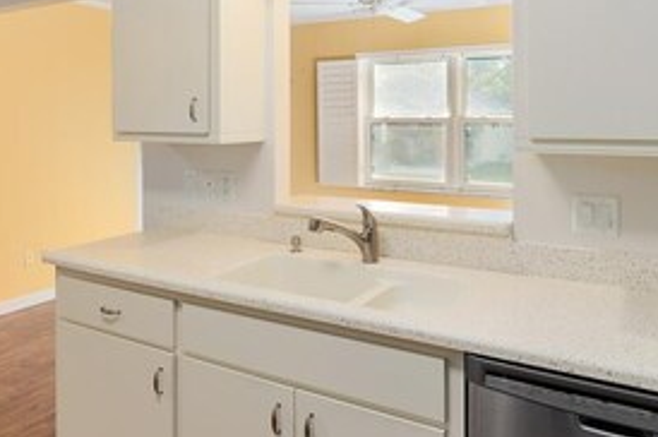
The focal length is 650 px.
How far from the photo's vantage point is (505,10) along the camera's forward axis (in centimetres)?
559

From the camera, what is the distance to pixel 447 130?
19.6 feet

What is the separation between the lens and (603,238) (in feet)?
6.93

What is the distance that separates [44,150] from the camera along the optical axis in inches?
186

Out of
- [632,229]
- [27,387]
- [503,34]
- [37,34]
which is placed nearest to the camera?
[632,229]

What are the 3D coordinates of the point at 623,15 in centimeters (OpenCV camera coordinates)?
(75, -54, 171)

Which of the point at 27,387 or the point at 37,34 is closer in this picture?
the point at 27,387

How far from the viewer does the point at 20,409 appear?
128 inches

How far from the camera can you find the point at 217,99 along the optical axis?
2416 millimetres

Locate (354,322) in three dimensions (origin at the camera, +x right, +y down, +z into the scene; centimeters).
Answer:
(5, 26, 178)

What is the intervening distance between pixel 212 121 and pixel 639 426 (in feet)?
5.37

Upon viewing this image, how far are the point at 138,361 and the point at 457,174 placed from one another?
166 inches

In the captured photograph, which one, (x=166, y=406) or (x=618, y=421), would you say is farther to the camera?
(x=166, y=406)

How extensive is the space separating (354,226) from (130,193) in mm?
3698

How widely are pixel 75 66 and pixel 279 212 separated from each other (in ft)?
9.90

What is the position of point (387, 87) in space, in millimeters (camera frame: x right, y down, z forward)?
(538, -1296, 6265)

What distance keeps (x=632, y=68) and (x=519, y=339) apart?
29.5 inches

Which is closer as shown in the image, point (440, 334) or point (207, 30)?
point (440, 334)

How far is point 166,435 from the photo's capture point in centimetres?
224

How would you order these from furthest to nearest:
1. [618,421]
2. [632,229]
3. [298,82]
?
[298,82], [632,229], [618,421]

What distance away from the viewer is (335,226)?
2.39 m

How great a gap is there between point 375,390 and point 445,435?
20 centimetres

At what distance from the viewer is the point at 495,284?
2.13 m
